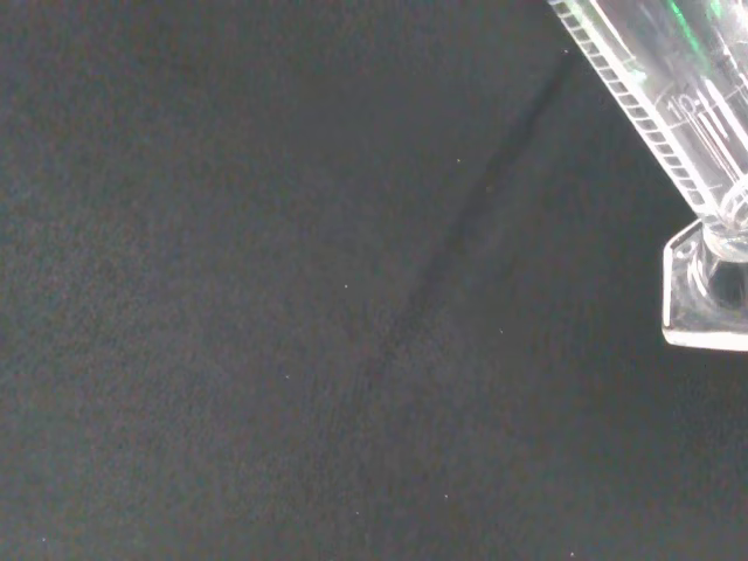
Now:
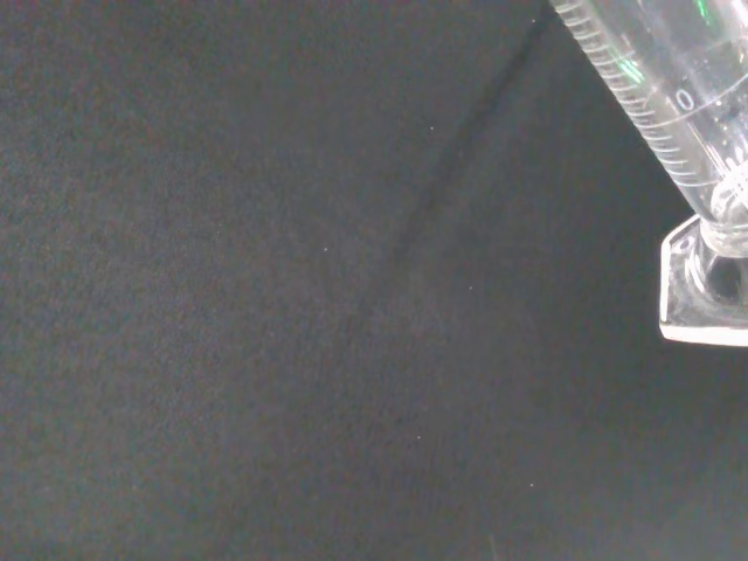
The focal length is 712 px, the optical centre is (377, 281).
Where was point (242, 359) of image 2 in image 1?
[255, 402]
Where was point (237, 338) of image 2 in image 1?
[251, 379]
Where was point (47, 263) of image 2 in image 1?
[53, 295]
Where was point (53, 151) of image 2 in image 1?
[64, 178]
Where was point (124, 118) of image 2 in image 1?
[139, 146]
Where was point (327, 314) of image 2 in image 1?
[347, 356]
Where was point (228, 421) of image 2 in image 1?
[239, 470]
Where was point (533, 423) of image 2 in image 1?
[571, 482]
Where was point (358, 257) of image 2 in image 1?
[380, 295]
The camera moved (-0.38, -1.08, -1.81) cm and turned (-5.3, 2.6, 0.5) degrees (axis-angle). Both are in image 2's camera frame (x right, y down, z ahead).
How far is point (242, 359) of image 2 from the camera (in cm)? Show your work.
Same point in image 1: (255, 402)
Lens distortion: small
Corrected for the turn = (255, 402) rotated by (5.3, -2.6, -0.5) degrees = (224, 337)
Shift in y = 337 - 359 = -22 px
Pixels from centre = 337 - 281 = 56 px
Depth = (focal length · move down - pixels from centre · move ahead) / shift = (712 · (-1.08) - 56 · (-1.81)) / (-22) = (-768.96 - (-101.36)) / (-22) = -667.6 / (-22) = 30.3 cm
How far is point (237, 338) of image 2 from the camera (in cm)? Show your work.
Same point in image 1: (251, 379)
Lens distortion: small
Corrected for the turn = (251, 379) rotated by (5.3, -2.6, -0.5) degrees = (219, 314)
Shift in y = 314 - 338 = -24 px
Pixels from centre = 314 - 281 = 33 px
Depth = (focal length · move down - pixels from centre · move ahead) / shift = (712 · (-1.08) - 33 · (-1.81)) / (-24) = (-768.96 - (-59.73)) / (-24) = -709.23 / (-24) = 29.6 cm
